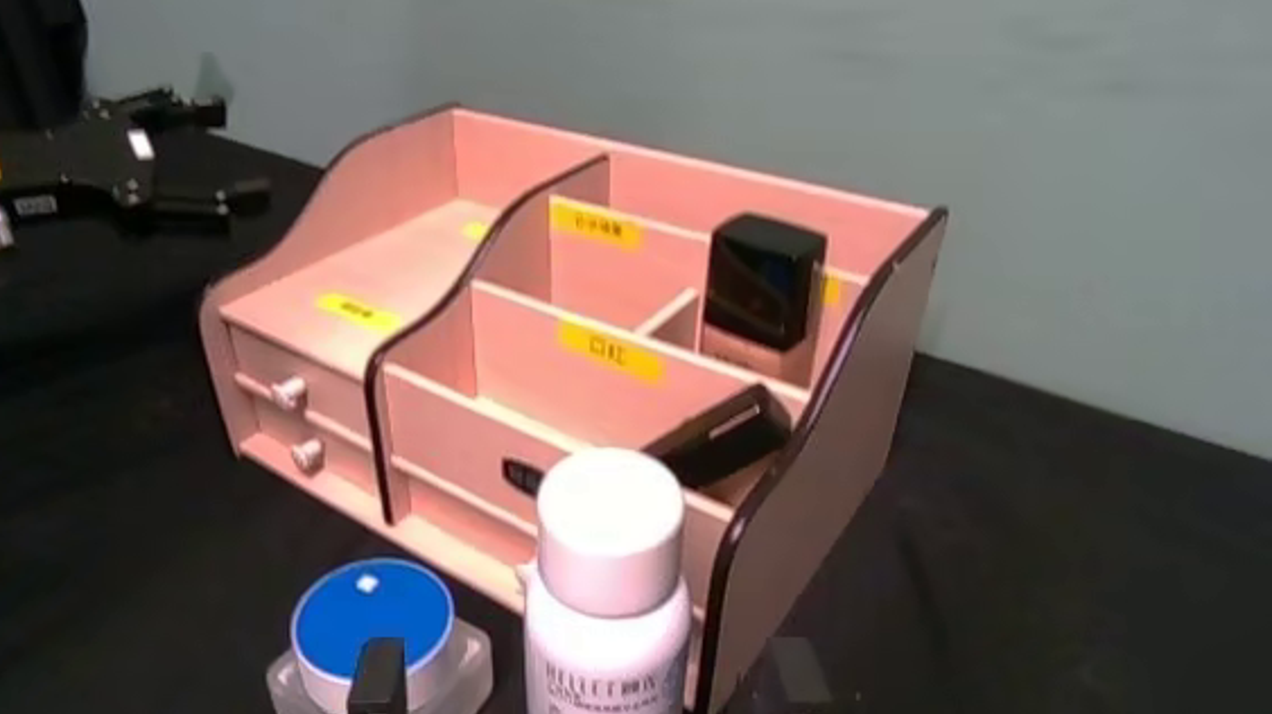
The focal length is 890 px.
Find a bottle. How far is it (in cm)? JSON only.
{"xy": [608, 658], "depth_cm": 21.2}
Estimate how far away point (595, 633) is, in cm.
21.2
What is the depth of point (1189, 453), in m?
0.444
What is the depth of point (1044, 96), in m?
0.444
